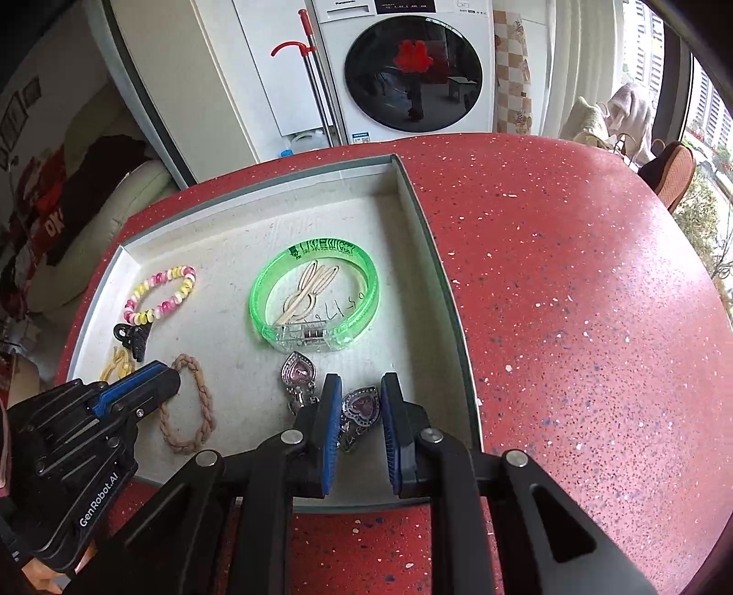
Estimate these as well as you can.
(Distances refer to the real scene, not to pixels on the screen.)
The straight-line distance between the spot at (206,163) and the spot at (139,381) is 91 cm.
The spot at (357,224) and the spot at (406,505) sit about 18 cm from each other.
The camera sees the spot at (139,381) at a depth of 12 cm.
